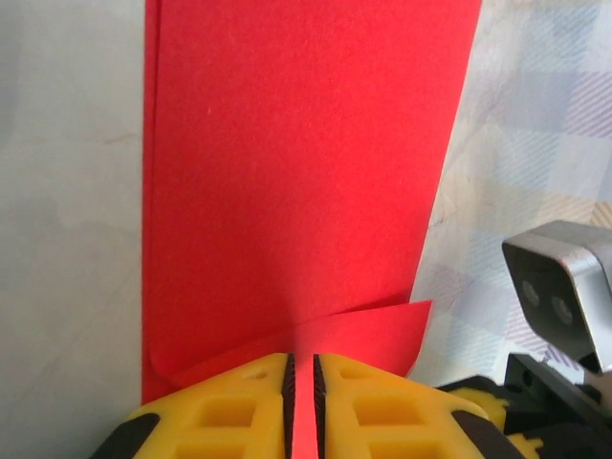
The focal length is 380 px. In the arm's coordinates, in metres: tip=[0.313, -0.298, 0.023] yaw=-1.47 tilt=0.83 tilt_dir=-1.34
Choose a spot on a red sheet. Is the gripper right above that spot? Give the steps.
Red sheet: at (298, 117)
Where the gripper would land: (293, 366)
Error right in the image: about 0.002 m
Error up in the image: about 0.060 m
Image right, in the arm's axes = (cos(yaw), sin(yaw)) = (cos(-1.47), sin(-1.47)) = (0.101, -0.995)
Image up, in the arm's axes = (-sin(yaw), cos(yaw)) = (0.995, 0.101)
Move = error right * image right + error up * image up = 0.002 * (0.101, -0.995) + 0.060 * (0.995, 0.101) = (0.060, 0.004) m
Target = tip + move = (0.313, -0.298) + (0.060, 0.004) = (0.373, -0.294) m
Length of the move = sqrt(0.060^2 + 0.004^2) = 0.060 m
Lined up (within 0.02 m)? 0.060 >= 0.02, so no
